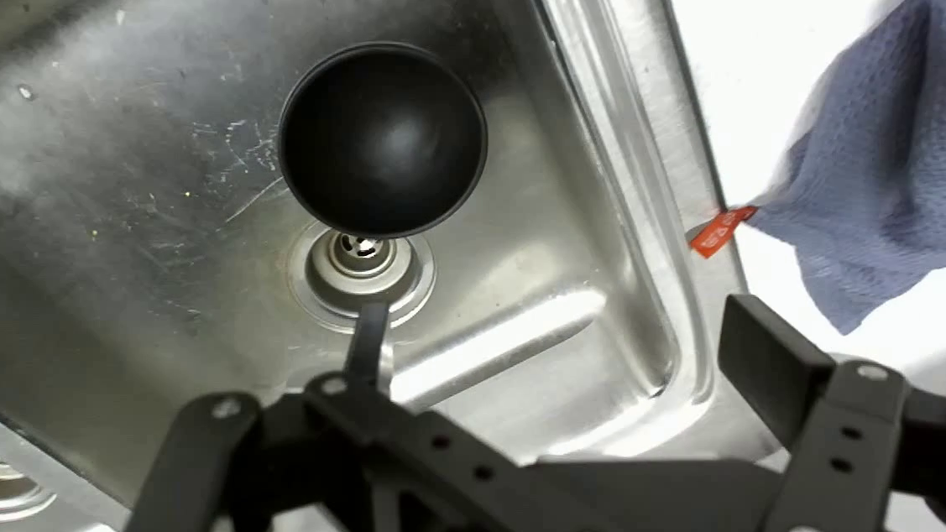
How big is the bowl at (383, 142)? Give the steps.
True size ~ 12.1 cm
Opposite edges: (304, 79), (458, 207)
Size in pixels = sqrt((458 - 304)**2 + (207 - 79)**2) = 200 px
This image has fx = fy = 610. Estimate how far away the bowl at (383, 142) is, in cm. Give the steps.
Depth = focal length * true size / size in pixels = 610 * 12.1 / 200 = 36.9 cm
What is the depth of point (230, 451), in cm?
9.5
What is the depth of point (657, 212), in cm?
32.8
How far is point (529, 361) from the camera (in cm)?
50.8
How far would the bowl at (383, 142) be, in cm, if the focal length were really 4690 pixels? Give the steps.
Depth = focal length * true size / size in pixels = 4690 * 12.1 / 200 = 283.7 cm
